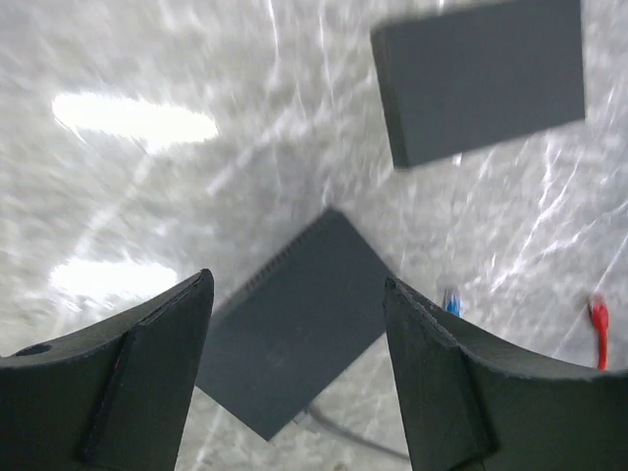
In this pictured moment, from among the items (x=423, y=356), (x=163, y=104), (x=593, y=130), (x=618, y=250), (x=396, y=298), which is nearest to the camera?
(x=423, y=356)

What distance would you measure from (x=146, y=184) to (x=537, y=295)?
13.83 inches

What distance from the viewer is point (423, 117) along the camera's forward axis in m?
0.269

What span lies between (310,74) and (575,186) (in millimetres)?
261

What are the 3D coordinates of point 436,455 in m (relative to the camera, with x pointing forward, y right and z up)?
(0.087, 0.028, -0.050)

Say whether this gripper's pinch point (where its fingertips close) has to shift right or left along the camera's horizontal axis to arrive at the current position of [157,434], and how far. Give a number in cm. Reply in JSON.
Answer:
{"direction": "left", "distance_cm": 3.4}

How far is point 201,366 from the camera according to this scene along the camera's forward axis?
26.7 centimetres

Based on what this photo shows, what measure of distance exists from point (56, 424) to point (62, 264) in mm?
230

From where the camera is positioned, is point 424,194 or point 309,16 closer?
point 309,16

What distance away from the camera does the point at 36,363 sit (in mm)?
62

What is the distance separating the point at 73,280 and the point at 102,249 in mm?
29

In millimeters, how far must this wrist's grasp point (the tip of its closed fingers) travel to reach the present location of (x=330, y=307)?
138

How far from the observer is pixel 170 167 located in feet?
0.845

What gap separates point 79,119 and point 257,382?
21.3 cm

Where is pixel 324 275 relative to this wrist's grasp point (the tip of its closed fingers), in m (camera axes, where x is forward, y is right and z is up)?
(0.126, 0.014, -0.009)

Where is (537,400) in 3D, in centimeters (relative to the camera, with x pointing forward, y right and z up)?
(4.9, 2.9, -2.1)

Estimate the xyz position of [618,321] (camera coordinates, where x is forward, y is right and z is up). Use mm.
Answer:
(394, 318, -87)

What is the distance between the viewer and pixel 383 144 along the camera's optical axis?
0.955 ft

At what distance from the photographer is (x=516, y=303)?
35.6cm

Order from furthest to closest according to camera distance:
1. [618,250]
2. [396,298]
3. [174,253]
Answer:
[618,250], [174,253], [396,298]

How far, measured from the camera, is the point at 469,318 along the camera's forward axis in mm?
346

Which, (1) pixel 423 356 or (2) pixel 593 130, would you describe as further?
(2) pixel 593 130

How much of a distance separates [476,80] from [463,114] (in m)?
0.025

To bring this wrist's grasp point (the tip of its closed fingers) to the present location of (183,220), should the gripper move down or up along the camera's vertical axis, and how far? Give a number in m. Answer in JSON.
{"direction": "up", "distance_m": 0.030}

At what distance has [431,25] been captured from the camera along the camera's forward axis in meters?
0.257

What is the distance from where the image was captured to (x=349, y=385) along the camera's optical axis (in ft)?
1.081

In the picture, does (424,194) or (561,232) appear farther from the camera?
(561,232)
